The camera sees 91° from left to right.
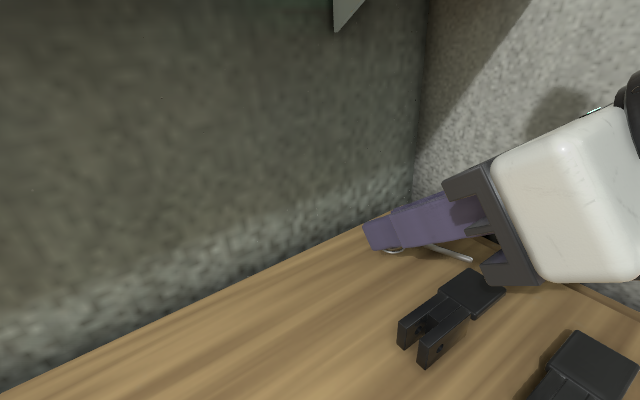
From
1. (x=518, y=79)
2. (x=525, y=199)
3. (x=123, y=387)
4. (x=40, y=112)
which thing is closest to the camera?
(x=525, y=199)

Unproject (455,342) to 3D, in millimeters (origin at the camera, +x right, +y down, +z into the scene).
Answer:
(88, 92, 205)

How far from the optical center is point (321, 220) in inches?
12.63

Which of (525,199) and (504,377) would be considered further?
(504,377)

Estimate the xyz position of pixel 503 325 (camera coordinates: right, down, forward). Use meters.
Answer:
(0.126, 0.086, 0.217)

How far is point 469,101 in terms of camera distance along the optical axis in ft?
0.965

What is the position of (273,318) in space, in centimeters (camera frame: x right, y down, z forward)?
(-3.4, 8.8, 23.4)

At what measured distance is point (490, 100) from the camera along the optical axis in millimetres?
278

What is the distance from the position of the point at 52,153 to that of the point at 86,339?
0.138 metres

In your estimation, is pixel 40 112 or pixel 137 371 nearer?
pixel 40 112

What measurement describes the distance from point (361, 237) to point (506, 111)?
0.170 meters

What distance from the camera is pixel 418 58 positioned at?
1.031 ft

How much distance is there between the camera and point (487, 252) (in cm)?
28.5

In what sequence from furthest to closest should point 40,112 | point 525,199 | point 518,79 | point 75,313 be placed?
point 518,79 > point 75,313 > point 40,112 > point 525,199

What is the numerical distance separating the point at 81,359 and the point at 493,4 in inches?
15.81

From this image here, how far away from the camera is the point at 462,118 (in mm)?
305

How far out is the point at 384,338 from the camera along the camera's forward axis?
21.4 cm

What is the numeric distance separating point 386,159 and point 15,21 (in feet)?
0.963

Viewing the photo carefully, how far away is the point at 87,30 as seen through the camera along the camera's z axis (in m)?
0.168

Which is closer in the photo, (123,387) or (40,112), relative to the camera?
(40,112)

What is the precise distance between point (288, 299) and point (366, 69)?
0.209 m

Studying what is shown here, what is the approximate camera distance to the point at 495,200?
11.2 cm

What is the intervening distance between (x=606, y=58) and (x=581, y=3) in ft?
0.132
